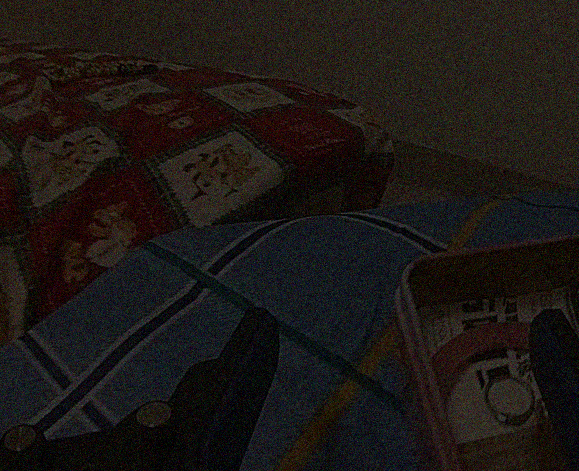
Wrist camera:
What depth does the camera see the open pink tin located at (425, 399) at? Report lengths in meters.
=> roughly 0.122 meters
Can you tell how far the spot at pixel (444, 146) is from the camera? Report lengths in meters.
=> roughly 1.264 meters
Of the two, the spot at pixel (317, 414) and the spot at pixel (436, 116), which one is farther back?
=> the spot at pixel (436, 116)
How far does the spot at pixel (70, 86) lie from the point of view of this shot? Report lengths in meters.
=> roughly 0.471 meters
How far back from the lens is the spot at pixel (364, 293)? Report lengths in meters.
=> roughly 0.198 meters
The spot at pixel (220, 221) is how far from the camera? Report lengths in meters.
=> roughly 0.287 meters
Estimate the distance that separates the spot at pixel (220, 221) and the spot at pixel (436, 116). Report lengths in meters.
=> roughly 1.073 meters
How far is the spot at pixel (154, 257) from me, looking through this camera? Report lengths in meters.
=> roughly 0.222 meters
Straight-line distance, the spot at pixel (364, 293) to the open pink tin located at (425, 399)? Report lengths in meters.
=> roughly 0.079 meters
